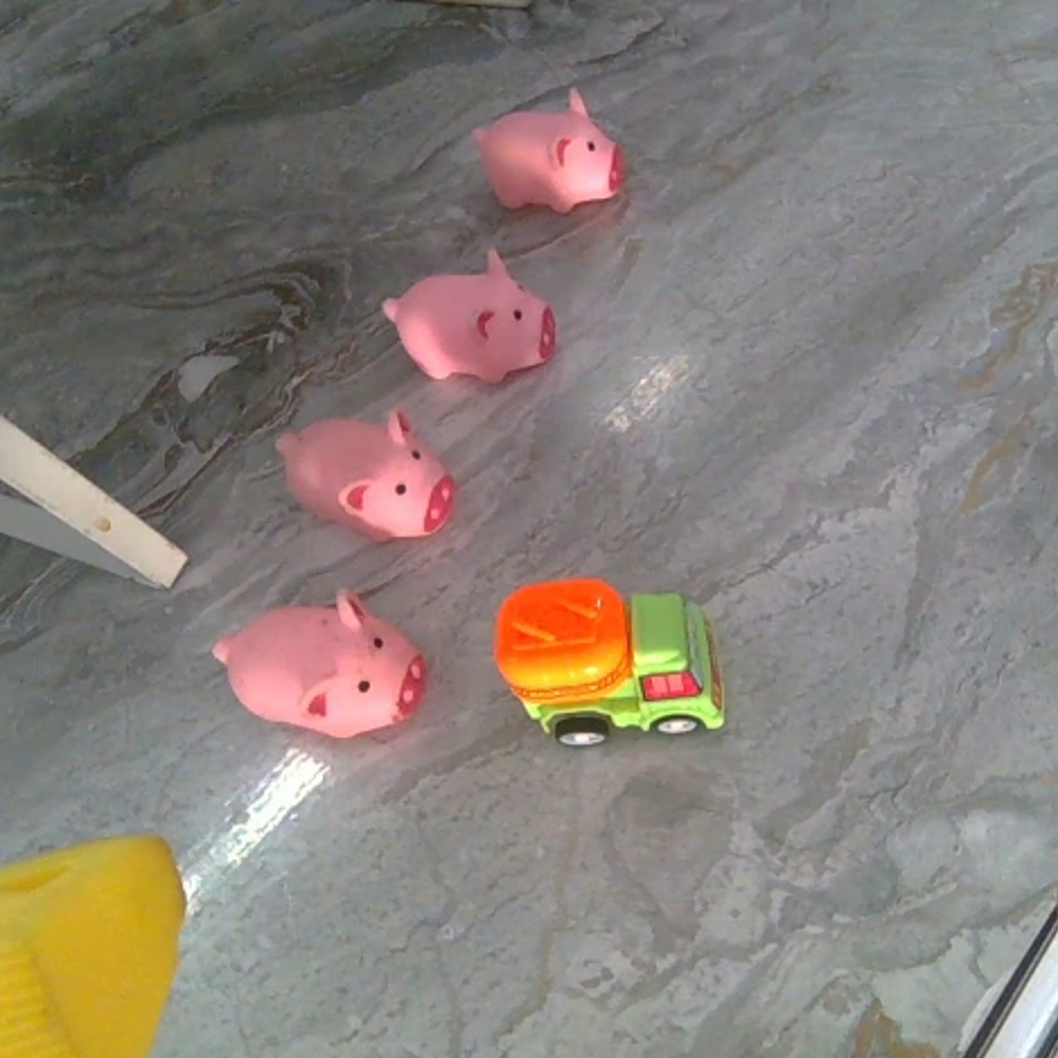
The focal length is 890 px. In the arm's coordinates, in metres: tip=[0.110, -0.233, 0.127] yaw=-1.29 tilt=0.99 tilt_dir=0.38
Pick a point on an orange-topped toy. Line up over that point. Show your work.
Orange-topped toy: pixel (592, 664)
Going straight down, the gripper lands at: (690, 974)
Error right in the picture ~ -0.016 m
Error up in the picture ~ 0.058 m
Picture right, in the arm's axes = (cos(yaw), sin(yaw)) = (cos(-1.29), sin(-1.29)) = (0.277, -0.961)
Picture up, in the arm's axes = (-sin(yaw), cos(yaw)) = (0.961, 0.277)
Move = error right * picture right + error up * picture up = -0.016 * (0.277, -0.961) + 0.058 * (0.961, 0.277) = (0.051, 0.031) m
New position = tip + move = (0.110, -0.233) + (0.051, 0.031) = (0.161, -0.202) m
Length of the move = sqrt(0.051**2 + 0.031**2) = 0.060 m
Lined up to begin with (within 0.02 m)? 0.060 >= 0.02, so no
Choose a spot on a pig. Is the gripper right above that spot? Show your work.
Pig: pixel (334, 671)
Going straight down, the gripper lands at: (690, 974)
Error right in the picture ~ -0.080 m
Error up in the picture ~ 0.064 m
Picture right, in the arm's axes = (cos(yaw), sin(yaw)) = (cos(-1.29), sin(-1.29)) = (0.277, -0.961)
Picture up, in the arm's axes = (-sin(yaw), cos(yaw)) = (0.961, 0.277)
Move = error right * picture right + error up * picture up = -0.080 * (0.277, -0.961) + 0.064 * (0.961, 0.277) = (0.039, 0.095) m
New position = tip + move = (0.110, -0.233) + (0.039, 0.095) = (0.149, -0.138) m
Length of the move = sqrt(0.039**2 + 0.095**2) = 0.103 m
Lined up (within 0.02 m)? 0.103 >= 0.02, so no
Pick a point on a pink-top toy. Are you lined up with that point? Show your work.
Pink-top toy: pixel (547, 159)
Going straight down, the gripper lands at: (690, 974)
Error right in the picture ~ -0.033 m
Error up in the picture ~ 0.239 m
Picture right, in the arm's axes = (cos(yaw), sin(yaw)) = (cos(-1.29), sin(-1.29)) = (0.277, -0.961)
Picture up, in the arm's axes = (-sin(yaw), cos(yaw)) = (0.961, 0.277)
Move = error right * picture right + error up * picture up = -0.033 * (0.277, -0.961) + 0.239 * (0.961, 0.277) = (0.221, 0.098) m
New position = tip + move = (0.110, -0.233) + (0.221, 0.098) = (0.331, -0.135) m
Length of the move = sqrt(0.221**2 + 0.098**2) = 0.242 m
Lined up (within 0.02 m)? 0.242 >= 0.02, so no
